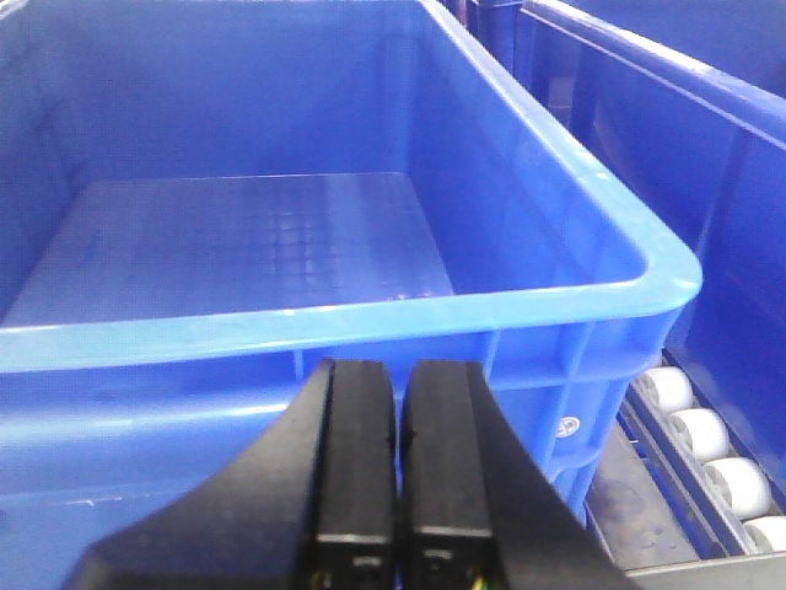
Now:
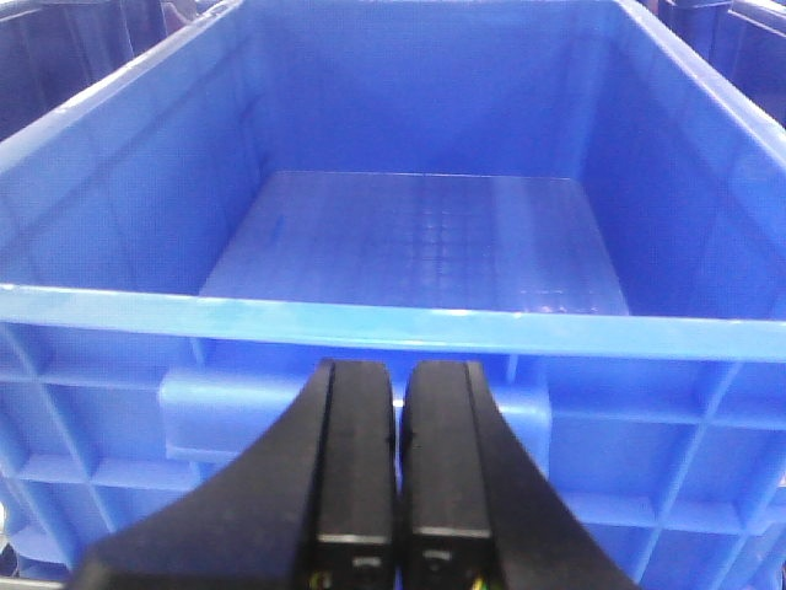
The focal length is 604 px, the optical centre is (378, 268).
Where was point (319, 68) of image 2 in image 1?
[127, 71]
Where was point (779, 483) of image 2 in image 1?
[557, 433]
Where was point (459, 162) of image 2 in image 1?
[289, 162]
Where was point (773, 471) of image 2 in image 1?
[552, 422]
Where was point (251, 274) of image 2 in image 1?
[64, 297]
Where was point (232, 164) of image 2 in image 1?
[32, 178]
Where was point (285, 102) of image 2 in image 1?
[92, 108]
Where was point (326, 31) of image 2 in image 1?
[129, 32]
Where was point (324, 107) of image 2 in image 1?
[138, 112]
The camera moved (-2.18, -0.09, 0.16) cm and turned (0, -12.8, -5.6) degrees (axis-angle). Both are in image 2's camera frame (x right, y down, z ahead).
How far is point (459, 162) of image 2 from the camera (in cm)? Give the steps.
Same point in image 1: (289, 162)
Lens distortion: small
Corrected for the turn = (289, 162) rotated by (0, 12.8, 5.6) degrees = (435, 161)
Disparity in x = 435 − 459 = -24 px
Pixels from centre = 435 − 378 = 57 px
Depth = (focal length × move right − pixels from centre × move ahead) / disparity = (604 × (-2.18) − 57 × 0.16) / (-24) = (-1316.72 − 9.12) / (-24) = -1325.84 / (-24) = 55.2 cm
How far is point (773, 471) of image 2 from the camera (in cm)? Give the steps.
Same point in image 1: (552, 422)
Lens distortion: small
Corrected for the turn = (552, 422) rotated by (0, 12.8, 5.6) degrees = (693, 461)
Disparity in x = 693 − 773 = -80 px
Pixels from centre = 693 − 378 = 315 px
Depth = (focal length × move right − pixels from centre × move ahead) / disparity = (604 × (-2.18) − 315 × 0.16) / (-80) = (-1316.72 − 50.4) / (-80) = -1367.12 / (-80) = 17.1 cm
